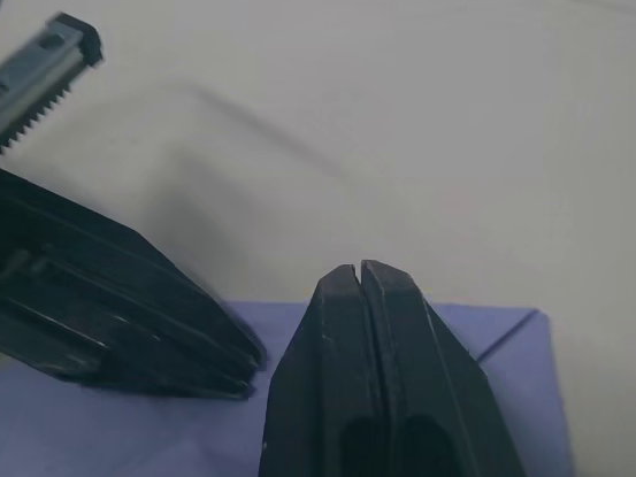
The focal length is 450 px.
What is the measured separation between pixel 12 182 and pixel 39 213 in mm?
12

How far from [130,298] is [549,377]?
8.6 cm

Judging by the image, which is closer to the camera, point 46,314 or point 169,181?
point 46,314

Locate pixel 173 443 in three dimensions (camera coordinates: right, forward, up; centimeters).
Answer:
(-3.0, 9.4, -4.3)

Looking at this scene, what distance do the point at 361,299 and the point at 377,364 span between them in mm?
14

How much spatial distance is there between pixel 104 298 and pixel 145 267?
0.42 inches

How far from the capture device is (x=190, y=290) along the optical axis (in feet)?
0.323

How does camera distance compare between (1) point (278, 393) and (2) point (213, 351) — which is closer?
(1) point (278, 393)

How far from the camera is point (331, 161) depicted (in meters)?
0.144

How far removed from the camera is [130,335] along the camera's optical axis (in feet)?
0.284

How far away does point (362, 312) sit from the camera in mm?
72

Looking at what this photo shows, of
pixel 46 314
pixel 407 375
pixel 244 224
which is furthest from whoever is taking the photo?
pixel 244 224

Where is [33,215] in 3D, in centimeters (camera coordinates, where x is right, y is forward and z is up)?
(-6.2, 9.7, 0.5)

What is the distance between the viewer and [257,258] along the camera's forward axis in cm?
12.2

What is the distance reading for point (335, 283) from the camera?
0.082 meters

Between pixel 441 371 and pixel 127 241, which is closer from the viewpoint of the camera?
pixel 441 371

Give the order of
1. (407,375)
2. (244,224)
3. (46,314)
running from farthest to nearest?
(244,224)
(46,314)
(407,375)

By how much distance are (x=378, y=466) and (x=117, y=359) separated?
5.2 cm

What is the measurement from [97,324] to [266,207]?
62mm

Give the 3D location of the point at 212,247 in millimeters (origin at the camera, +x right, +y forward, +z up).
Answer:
(-30, 127, -3)

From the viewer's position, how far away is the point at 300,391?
0.063 meters

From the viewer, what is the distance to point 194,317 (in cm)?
9.2

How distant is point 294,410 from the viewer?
0.200 feet
